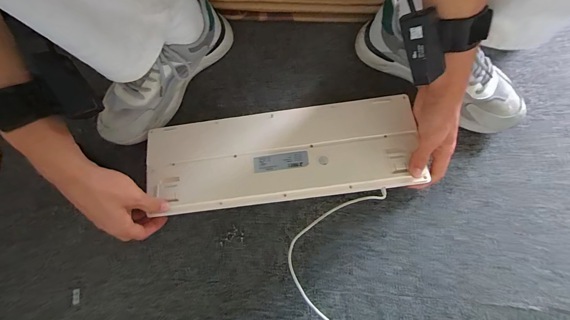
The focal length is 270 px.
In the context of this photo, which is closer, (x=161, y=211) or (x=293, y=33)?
(x=161, y=211)

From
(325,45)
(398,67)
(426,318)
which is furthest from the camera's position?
(325,45)

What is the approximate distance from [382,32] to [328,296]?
1.293ft

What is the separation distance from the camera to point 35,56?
0.906 feet

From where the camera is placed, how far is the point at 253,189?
0.391 meters

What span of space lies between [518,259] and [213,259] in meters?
0.444

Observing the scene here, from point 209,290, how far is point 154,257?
0.097 m

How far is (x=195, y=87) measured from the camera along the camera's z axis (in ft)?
1.560

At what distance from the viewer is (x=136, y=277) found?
1.317 feet

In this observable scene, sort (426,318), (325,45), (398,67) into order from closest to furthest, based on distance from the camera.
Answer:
(426,318) → (398,67) → (325,45)

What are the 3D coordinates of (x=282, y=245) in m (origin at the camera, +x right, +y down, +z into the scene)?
(-0.004, 0.129, 0.407)

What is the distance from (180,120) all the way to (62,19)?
223 millimetres

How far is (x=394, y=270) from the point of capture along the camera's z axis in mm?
393

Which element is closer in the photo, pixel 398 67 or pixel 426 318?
pixel 426 318

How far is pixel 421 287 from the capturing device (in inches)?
15.27

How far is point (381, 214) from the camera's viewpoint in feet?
1.352

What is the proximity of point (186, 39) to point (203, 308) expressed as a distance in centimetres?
37.8

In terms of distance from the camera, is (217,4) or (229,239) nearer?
(229,239)

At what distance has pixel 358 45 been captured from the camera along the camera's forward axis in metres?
0.464

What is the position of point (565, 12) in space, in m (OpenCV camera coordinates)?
(0.265, -0.140, 0.257)

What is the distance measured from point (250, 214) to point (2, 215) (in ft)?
1.333

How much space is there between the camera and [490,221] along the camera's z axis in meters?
0.412

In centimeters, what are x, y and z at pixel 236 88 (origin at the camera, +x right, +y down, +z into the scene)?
(-8.5, -12.4, 47.0)
